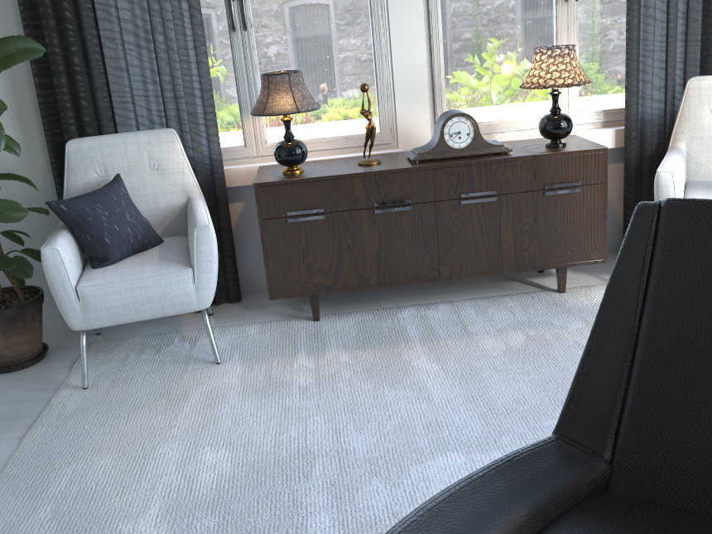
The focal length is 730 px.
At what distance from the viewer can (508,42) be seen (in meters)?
3.21

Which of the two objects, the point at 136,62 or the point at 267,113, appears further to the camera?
the point at 136,62

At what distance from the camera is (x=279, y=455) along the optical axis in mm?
2096

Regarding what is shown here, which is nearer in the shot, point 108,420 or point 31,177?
point 108,420

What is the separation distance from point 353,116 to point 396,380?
4.37 feet

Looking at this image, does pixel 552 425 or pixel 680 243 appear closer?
pixel 680 243

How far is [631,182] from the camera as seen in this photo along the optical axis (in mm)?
3275

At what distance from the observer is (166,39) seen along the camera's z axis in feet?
9.78

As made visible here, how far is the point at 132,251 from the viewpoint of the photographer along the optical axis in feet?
9.07

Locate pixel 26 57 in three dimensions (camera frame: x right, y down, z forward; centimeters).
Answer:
(-114, -73, 256)

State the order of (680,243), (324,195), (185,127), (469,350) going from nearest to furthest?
(680,243) → (469,350) → (324,195) → (185,127)

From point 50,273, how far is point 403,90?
165 centimetres

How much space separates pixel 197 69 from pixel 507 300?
5.29ft

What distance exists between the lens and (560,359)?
2507mm

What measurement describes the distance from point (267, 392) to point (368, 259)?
73 centimetres

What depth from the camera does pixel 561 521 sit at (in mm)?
1192

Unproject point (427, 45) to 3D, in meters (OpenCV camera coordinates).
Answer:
(0.31, -0.97, 3.18)

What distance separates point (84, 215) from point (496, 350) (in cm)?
156

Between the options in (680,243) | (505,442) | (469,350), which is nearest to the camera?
(680,243)

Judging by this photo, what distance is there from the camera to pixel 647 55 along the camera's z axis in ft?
10.2

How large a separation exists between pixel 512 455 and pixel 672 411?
275 mm

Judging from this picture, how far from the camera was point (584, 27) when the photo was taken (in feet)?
10.6

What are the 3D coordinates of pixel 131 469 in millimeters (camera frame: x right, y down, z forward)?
(-639, 576, 2113)
